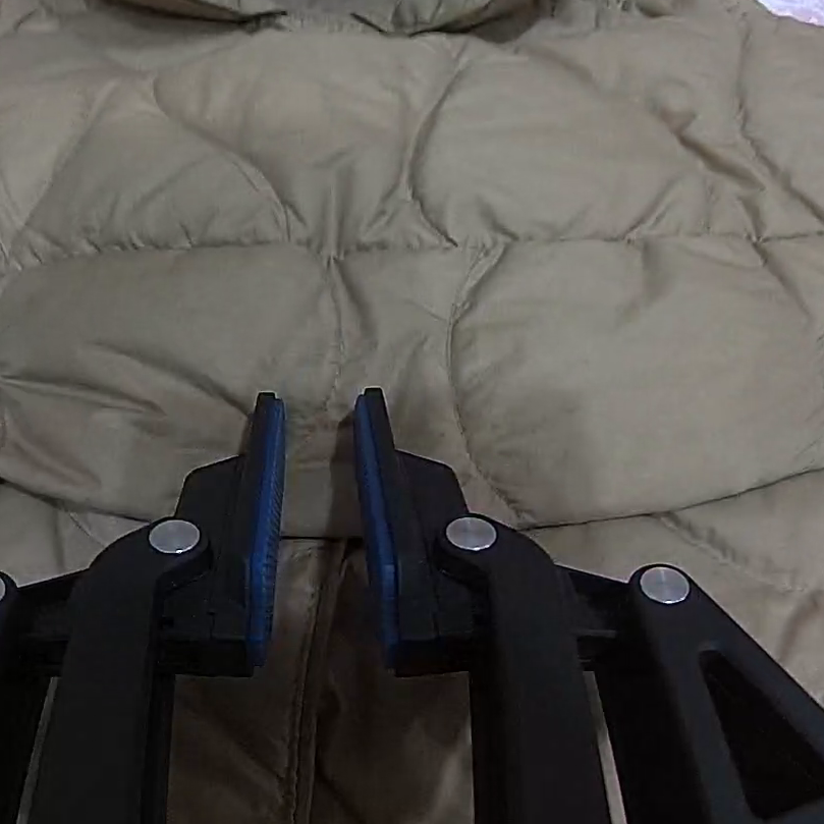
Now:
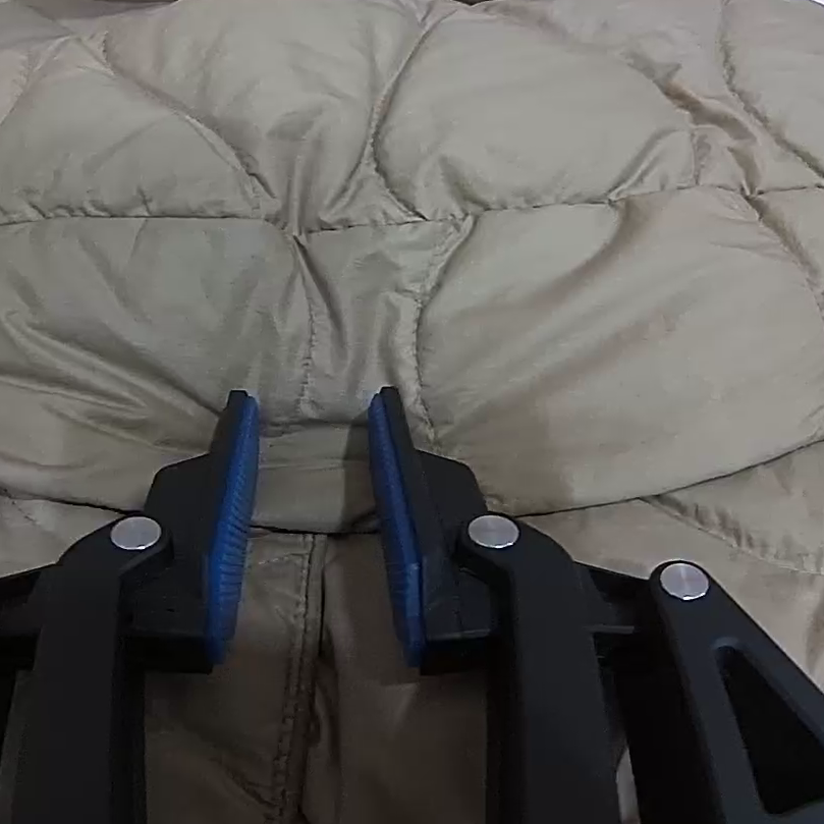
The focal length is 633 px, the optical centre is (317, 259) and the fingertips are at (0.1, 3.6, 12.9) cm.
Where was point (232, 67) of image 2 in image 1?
[271, 106]
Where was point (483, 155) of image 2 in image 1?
[511, 190]
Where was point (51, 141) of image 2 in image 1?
[106, 180]
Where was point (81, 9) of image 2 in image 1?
[127, 40]
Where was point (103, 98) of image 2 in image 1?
[152, 138]
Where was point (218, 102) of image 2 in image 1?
[257, 138]
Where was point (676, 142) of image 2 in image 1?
[690, 188]
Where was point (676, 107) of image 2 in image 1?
[691, 154]
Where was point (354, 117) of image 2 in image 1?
[389, 150]
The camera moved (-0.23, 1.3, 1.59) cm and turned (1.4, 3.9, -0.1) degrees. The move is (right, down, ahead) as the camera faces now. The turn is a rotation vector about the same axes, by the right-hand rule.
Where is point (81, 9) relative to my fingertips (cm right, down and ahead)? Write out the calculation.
In image 1: (127, 40)
Lens distortion: too large to triangulate
Depth ≈ 22.2 cm
Right of the camera ≈ -9.2 cm
Down from the camera ≈ -9.8 cm
Offset = (right, down, depth) − fingertips = (-9.2, -9.8, 22.2) − (0.1, 3.6, 12.9) = (-9.3, -13.4, 9.3) cm
Between the fingers? no
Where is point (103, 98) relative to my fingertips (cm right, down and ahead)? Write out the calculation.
In image 1: (152, 138)
Lens distortion: too large to triangulate
Depth ≈ 14.7 cm
Right of the camera ≈ -5.3 cm
Down from the camera ≈ -4.0 cm
Offset = (right, down, depth) − fingertips = (-5.3, -4.0, 14.7) − (0.1, 3.6, 12.9) = (-5.4, -7.6, 1.8) cm
Between the fingers? no
